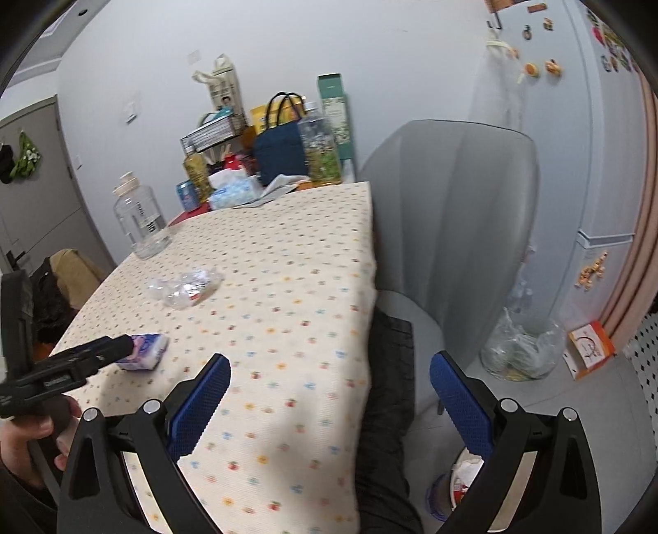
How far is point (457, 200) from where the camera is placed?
44.4 cm

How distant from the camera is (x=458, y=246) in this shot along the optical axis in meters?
0.456

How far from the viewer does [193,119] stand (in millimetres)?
859

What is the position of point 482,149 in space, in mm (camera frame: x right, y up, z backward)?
(288, 248, -361)

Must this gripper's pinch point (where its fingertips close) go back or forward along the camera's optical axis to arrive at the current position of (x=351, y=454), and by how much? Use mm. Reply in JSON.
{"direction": "forward", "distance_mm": 41}

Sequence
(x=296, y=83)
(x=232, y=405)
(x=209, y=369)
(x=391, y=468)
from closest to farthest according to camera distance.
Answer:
(x=209, y=369)
(x=232, y=405)
(x=391, y=468)
(x=296, y=83)

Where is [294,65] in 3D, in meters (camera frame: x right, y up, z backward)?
(-0.135, 0.855, -0.720)

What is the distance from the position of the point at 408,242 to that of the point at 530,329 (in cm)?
62.9

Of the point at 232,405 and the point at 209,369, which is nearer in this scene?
the point at 209,369

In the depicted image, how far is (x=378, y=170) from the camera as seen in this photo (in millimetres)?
578

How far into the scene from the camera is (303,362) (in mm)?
217

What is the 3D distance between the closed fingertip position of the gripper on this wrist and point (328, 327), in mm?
116

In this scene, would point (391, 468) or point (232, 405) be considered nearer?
point (232, 405)

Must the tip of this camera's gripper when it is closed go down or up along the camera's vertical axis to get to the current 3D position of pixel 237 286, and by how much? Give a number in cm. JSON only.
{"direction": "up", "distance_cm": 3.1}

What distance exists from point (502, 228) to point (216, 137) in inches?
38.76

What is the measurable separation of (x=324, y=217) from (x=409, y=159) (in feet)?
0.892

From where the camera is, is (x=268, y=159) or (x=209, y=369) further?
(x=268, y=159)

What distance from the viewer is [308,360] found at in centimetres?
21.7

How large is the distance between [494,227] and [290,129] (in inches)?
22.86

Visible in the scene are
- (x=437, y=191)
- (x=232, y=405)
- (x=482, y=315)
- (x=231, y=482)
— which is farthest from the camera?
(x=437, y=191)

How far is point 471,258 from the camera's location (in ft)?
1.366

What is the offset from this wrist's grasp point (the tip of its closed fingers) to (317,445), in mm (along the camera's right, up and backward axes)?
(-9, -82, -27)

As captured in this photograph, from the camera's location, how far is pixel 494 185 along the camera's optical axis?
1.111 feet

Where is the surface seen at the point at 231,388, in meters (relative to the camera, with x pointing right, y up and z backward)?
(-0.089, -0.098, -0.204)

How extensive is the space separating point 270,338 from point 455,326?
0.390m

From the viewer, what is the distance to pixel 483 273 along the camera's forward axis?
36.3 cm

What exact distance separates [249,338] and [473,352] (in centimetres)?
38.3
